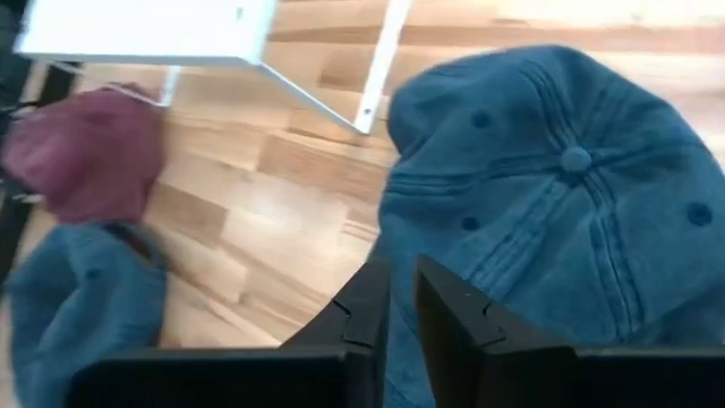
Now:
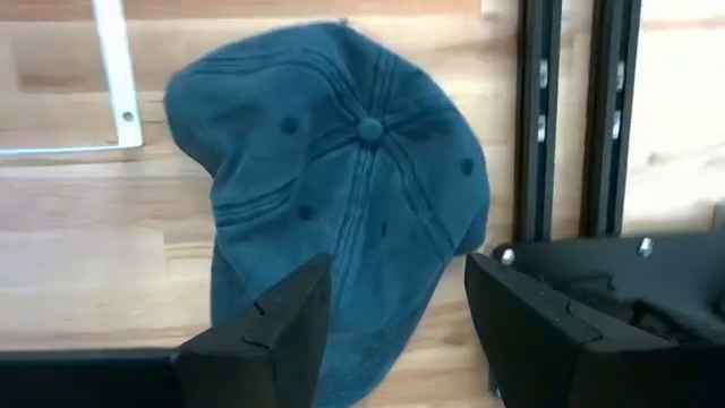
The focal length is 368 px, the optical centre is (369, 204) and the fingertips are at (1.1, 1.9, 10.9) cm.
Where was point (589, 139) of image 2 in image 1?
out of view
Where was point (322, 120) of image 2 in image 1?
[522, 140]
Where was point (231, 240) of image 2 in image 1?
[388, 208]
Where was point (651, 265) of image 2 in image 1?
out of view
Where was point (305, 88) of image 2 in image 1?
[511, 91]
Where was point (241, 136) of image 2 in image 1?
[436, 122]
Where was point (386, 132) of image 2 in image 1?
[593, 167]
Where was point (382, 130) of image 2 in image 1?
[589, 163]
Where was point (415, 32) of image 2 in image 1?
[674, 73]
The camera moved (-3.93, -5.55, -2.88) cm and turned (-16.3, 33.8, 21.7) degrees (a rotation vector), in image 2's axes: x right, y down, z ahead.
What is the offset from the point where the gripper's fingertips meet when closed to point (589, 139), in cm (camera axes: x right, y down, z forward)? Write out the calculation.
Same point in image 1: out of view, so can't triangulate
Depth ~ 27.8 cm
Right of the camera ~ 16.8 cm
Down from the camera ~ -4.9 cm
From the fingertips = (right, down, depth) - fingertips = (16.8, -4.9, 27.8) - (1.1, 1.9, 10.9) = (15.7, -6.8, 16.9) cm
If I closed now, would that point be between the fingertips? no
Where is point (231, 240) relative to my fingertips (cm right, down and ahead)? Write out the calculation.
Same point in image 1: (388, 208)
Lens distortion: small
Without the rotation = (388, 208) rotated by (16.3, -33.8, -21.7) degrees = (126, 131)
Disparity in y = 131 - 240 = -109 px
Pixels from centre = 131 - 204 = -73 px
Depth = (focal length * move down - pixels from centre * move ahead) / disparity = (368 * (-5.55) - (-73) * (-2.88)) / (-109) = (-2042.4 - 210.24) / (-109) = -2252.64 / (-109) = 20.7 cm
Right of the camera = (x - centre x) * depth / focal length = (231 - 369) * 20.7 / 368 = -7.8 cm
Down from the camera = (y - centre y) * depth / focal length = (240 - 204) * 20.7 / 368 = 2.0 cm
From the fingertips = (right, down, depth) - fingertips = (-7.8, 2.0, 20.7) - (1.1, 1.9, 10.9) = (-8.9, 0.1, 9.8) cm
If I closed now, would that point be between the fingertips? no
